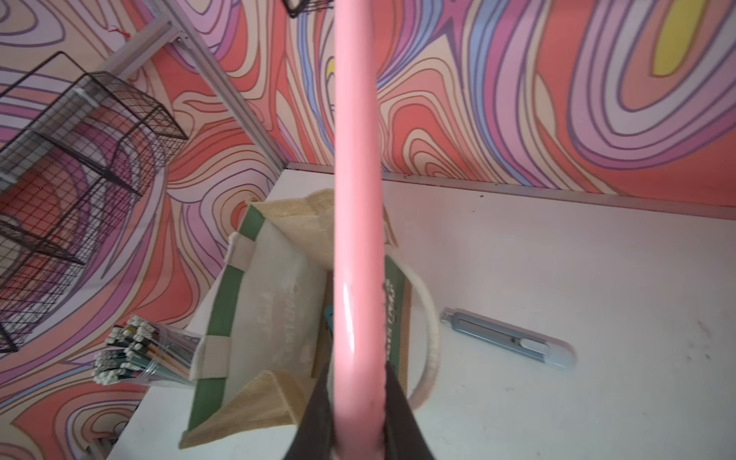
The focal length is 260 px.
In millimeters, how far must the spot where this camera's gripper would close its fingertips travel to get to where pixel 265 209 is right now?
289

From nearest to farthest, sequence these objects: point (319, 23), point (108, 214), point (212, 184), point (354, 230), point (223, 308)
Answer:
point (354, 230)
point (223, 308)
point (319, 23)
point (108, 214)
point (212, 184)

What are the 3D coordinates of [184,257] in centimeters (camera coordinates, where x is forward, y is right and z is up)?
(62.2, -41.4, -6.2)

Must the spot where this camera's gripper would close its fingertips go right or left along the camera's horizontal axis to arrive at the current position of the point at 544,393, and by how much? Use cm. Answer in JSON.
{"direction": "right", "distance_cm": 24.0}

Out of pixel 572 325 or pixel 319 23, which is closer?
pixel 572 325

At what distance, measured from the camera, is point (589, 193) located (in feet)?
1.464

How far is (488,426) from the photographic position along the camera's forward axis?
1.088ft

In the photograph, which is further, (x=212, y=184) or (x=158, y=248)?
(x=212, y=184)

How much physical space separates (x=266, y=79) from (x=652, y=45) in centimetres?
61.1

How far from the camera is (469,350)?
38.2 centimetres

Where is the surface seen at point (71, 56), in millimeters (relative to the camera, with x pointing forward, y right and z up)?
(417, -463, 263)

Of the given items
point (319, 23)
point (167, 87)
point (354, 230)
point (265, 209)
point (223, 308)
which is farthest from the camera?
point (167, 87)

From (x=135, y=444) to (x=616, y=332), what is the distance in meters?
0.804

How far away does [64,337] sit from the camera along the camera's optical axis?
463mm

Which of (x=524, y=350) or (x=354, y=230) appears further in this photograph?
(x=524, y=350)

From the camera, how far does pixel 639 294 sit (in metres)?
0.352

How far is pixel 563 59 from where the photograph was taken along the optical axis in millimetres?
323

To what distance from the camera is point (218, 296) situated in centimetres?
30.4

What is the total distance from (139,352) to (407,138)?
0.554 m

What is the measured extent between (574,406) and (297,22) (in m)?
0.661

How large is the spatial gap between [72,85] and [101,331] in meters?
0.415

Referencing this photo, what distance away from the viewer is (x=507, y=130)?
0.423m

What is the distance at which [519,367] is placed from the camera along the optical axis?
0.352 metres

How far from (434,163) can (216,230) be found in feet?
1.865

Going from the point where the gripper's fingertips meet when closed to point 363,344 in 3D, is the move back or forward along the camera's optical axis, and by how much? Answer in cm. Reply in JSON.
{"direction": "back", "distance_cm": 2.3}

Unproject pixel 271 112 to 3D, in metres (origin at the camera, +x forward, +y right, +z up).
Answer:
(0.650, -0.214, 0.275)

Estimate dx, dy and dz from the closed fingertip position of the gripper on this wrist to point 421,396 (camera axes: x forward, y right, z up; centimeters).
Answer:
(19.6, 7.2, -12.5)
